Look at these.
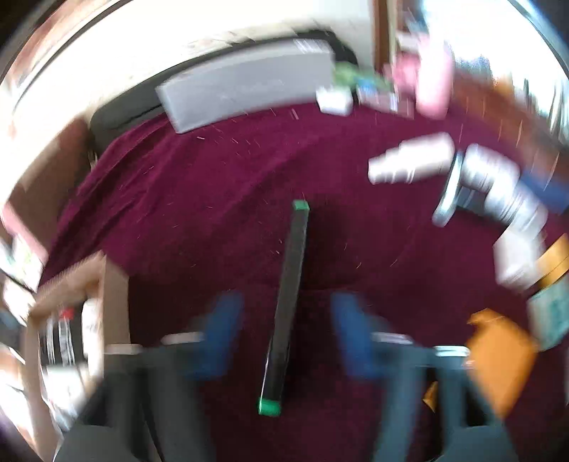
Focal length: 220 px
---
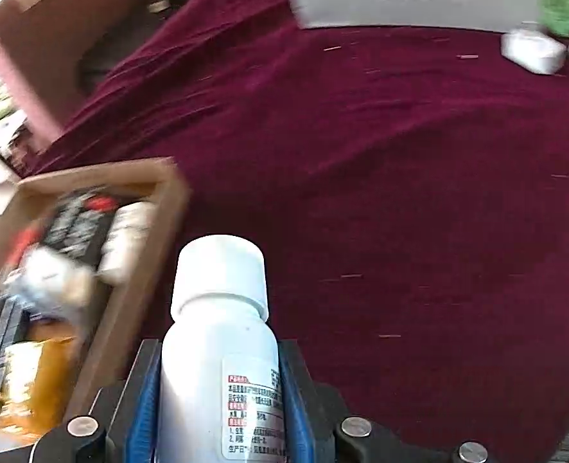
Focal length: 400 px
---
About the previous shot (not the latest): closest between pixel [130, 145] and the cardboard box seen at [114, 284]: The cardboard box seen at [114, 284]
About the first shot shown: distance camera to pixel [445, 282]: 129 millimetres
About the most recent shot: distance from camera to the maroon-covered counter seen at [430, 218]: 245 millimetres
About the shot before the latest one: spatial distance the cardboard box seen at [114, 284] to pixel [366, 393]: 202 millimetres
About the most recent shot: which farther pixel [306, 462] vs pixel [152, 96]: Pixel [152, 96]
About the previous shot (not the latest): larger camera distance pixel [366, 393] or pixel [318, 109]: Pixel [318, 109]
